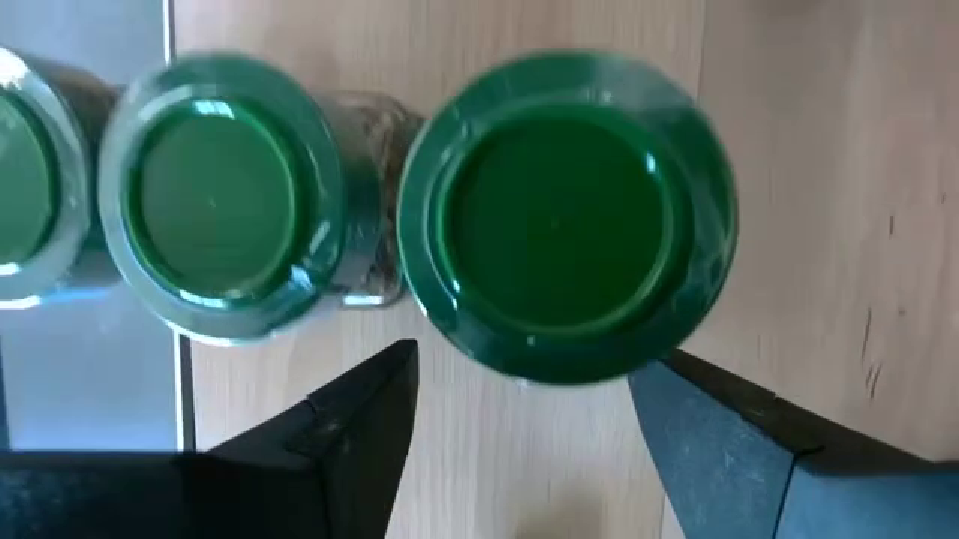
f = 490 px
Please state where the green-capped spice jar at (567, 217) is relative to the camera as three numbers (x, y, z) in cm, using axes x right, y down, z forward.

(1.1, -0.7, 6.1)

